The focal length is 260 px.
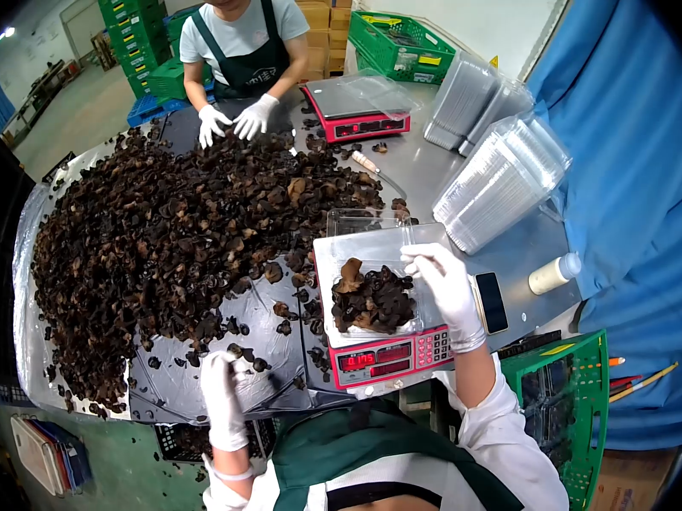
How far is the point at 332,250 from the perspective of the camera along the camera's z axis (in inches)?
19.88

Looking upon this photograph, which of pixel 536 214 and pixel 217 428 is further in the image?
pixel 536 214

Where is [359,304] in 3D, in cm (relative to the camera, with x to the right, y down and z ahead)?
(3.2, 8.4, 45.1)

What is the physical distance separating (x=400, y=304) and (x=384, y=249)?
145 millimetres

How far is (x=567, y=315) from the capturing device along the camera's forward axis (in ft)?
2.833

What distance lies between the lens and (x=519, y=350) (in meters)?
0.582

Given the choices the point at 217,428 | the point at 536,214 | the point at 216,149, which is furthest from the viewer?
the point at 536,214

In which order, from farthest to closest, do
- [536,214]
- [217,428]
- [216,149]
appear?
[536,214]
[216,149]
[217,428]

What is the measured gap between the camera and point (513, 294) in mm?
630

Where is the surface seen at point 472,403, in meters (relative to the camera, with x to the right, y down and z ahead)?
(0.206, 0.229, 0.324)

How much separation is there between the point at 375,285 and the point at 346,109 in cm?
56.0

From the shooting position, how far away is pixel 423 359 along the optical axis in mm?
505

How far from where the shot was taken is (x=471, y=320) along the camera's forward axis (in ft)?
0.997

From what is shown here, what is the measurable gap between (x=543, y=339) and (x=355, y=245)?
65.9 cm

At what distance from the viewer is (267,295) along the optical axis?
1.898ft

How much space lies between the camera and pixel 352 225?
64.5 centimetres

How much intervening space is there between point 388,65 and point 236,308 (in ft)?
3.841

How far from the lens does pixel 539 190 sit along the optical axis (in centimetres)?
36.8

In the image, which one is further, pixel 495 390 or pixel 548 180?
pixel 548 180

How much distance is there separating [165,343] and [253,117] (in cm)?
71.3

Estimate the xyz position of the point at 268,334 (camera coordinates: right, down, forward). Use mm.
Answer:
(-159, 173, 544)

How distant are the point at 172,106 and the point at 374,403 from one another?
2.871m
